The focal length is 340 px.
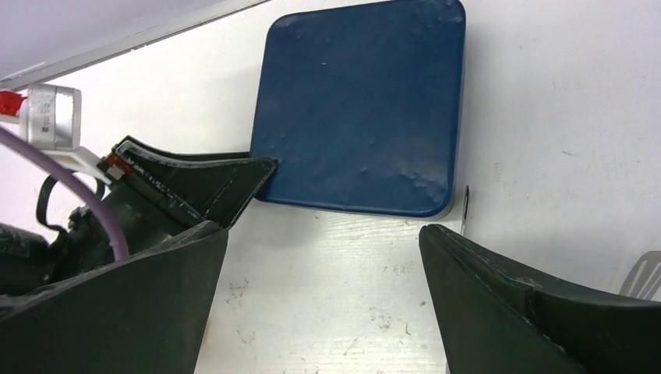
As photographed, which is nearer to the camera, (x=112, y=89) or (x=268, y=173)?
(x=268, y=173)

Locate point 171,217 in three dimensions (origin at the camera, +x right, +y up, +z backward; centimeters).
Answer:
(-11.8, -2.4, -25.6)

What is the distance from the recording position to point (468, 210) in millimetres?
302

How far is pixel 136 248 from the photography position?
0.829 ft

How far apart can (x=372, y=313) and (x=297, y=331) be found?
82mm

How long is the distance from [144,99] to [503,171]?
0.467m

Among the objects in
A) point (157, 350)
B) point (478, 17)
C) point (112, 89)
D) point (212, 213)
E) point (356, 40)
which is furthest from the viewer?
point (112, 89)

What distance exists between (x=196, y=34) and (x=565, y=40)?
0.428 metres

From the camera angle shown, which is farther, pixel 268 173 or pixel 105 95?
pixel 105 95

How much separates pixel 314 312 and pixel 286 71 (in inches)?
9.39

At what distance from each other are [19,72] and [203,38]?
1.443ft

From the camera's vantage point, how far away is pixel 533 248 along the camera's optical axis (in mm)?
279

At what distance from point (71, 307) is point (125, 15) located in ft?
1.885

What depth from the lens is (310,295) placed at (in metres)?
0.346

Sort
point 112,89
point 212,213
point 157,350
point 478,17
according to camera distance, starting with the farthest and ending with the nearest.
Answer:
point 112,89 → point 478,17 → point 212,213 → point 157,350

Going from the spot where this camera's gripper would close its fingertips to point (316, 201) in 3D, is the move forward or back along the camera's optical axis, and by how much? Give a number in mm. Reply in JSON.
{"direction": "forward", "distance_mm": 136}

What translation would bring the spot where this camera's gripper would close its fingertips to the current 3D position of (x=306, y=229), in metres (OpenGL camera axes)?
(-0.019, -0.027, -0.209)

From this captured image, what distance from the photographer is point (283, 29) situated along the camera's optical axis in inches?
12.82

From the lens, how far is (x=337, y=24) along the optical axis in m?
0.301

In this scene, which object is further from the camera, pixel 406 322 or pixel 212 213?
pixel 406 322

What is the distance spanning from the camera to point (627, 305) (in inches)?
1.90

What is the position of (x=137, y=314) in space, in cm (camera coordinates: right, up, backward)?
(-4.7, -3.1, -8.2)

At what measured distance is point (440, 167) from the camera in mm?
251

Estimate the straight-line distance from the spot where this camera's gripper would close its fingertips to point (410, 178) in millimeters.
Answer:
130

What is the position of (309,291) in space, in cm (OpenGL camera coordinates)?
(-1.9, -10.7, -34.7)

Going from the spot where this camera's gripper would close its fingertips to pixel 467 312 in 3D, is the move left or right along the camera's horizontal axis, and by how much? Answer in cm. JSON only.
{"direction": "right", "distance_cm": 4.5}

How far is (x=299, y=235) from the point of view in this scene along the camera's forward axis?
0.360 m
